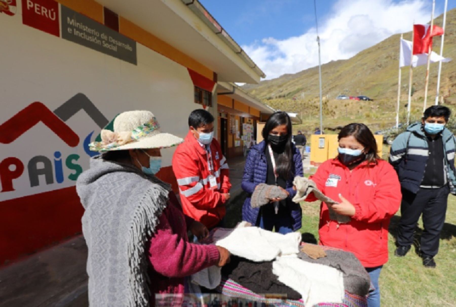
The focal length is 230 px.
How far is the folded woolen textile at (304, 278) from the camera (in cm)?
126.6
